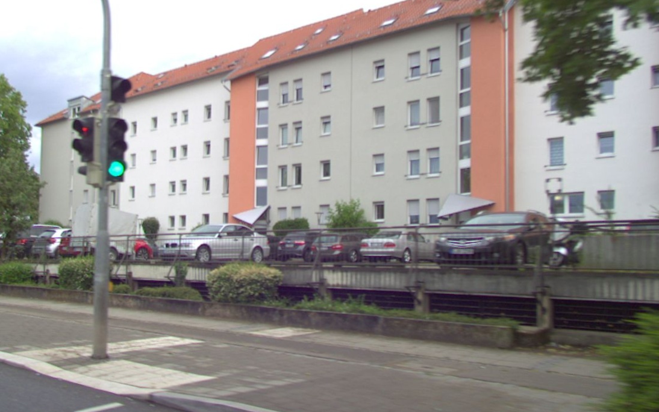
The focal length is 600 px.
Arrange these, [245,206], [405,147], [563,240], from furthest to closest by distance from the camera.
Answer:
[245,206] > [405,147] > [563,240]

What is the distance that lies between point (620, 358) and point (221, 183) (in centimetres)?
3535

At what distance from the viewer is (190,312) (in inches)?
591

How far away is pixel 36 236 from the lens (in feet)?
78.9

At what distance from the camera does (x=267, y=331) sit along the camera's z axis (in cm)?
1233

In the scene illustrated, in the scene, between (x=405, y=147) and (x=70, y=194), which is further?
(x=70, y=194)

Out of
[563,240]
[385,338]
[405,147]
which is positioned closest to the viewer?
[385,338]

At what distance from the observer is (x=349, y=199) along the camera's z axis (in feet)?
118

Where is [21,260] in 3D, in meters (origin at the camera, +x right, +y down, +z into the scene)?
(-13.83, 2.35, 25.40)

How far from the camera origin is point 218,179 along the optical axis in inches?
1706

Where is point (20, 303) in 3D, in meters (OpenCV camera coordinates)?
(-10.05, 3.08, 18.27)

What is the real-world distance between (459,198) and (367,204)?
5.52 metres

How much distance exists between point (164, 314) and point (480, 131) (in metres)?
20.9

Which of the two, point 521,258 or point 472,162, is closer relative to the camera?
point 521,258

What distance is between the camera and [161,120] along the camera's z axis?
47.3 metres

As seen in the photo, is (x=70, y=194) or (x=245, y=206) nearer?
(x=245, y=206)

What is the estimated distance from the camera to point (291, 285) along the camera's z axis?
1518cm

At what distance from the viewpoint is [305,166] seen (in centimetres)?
3797

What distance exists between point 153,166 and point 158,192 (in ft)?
7.11

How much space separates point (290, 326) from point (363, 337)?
6.52 feet

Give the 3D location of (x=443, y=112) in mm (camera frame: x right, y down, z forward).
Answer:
(5894, -4779, 33360)

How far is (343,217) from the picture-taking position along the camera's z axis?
34.3 meters

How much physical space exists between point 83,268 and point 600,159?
23729 mm
